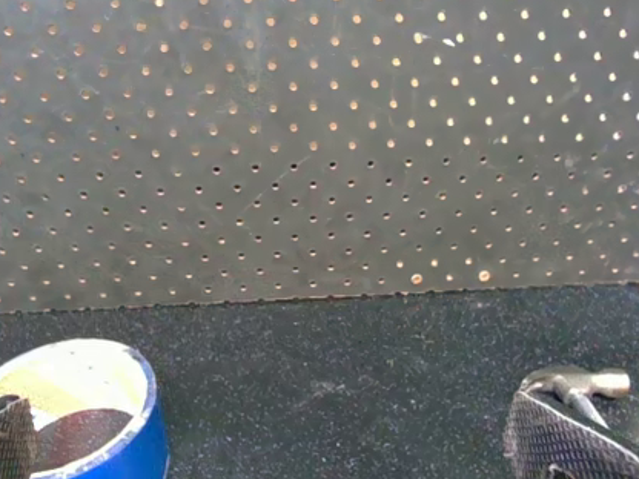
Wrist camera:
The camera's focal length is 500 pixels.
From the camera, how far is the tape roll near x=76, y=419?
275mm.
From the camera, how far is point x=343, y=410?
287mm.
From the camera, how far is point x=338, y=432?
274mm.
From the camera, how far is point x=427, y=295?
382mm.
